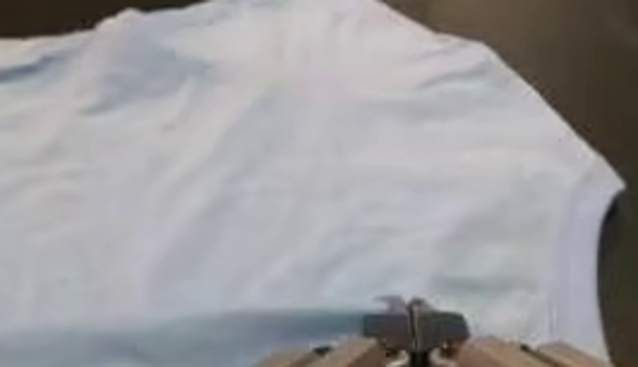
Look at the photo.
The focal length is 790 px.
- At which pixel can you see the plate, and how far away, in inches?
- I can't spot any plate.
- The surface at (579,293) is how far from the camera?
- The photo places the surface at (579,293) at a depth of 10.7 inches.
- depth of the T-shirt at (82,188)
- The photo places the T-shirt at (82,188) at a depth of 13.8 inches.
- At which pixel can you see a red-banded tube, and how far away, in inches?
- I can't answer that: there isn't a red-banded tube in the photo.
